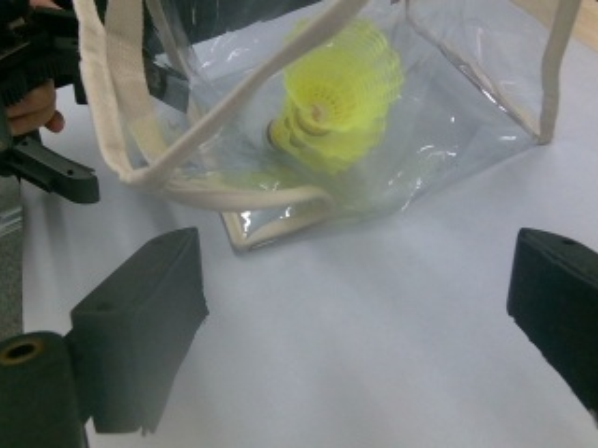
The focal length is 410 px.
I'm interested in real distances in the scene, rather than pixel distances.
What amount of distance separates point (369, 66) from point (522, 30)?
9.68 inches

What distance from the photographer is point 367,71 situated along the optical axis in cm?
22.9

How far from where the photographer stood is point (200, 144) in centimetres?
14.9

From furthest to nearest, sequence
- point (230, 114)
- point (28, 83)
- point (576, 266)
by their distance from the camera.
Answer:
point (28, 83) → point (230, 114) → point (576, 266)

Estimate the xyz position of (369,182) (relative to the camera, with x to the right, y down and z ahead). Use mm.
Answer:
(52, -31, 295)

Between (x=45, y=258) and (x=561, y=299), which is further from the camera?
(x=45, y=258)

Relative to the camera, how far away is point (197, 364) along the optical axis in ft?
0.781

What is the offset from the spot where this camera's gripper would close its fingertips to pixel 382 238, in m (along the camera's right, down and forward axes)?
(0.041, 0.003, 0.157)

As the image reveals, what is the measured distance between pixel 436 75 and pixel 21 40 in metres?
0.304

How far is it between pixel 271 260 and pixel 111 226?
0.427ft

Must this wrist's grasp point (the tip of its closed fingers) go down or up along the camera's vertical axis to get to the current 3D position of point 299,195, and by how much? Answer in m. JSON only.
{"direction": "up", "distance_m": 0.023}

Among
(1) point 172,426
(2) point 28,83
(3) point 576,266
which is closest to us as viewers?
(3) point 576,266

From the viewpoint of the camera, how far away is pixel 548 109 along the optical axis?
265 mm

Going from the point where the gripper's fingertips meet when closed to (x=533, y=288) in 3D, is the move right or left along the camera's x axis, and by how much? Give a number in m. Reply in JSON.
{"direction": "right", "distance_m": 0.037}

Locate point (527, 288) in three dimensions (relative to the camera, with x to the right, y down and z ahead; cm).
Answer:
(5.1, 1.4, 8.7)

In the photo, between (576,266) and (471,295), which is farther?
(471,295)

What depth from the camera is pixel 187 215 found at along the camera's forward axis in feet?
0.999

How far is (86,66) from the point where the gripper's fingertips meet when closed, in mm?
139

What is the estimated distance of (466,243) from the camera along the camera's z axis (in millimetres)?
257

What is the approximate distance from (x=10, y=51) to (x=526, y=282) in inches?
10.68

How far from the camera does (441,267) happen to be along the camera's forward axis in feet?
0.820

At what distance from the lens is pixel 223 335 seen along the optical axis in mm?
247

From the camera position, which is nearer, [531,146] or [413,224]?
[413,224]

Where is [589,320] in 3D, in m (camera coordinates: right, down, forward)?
(0.053, 0.018, 0.071)

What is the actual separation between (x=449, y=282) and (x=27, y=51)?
27.9 cm

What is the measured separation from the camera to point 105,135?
165 millimetres

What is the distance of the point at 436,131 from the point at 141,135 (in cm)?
21.9
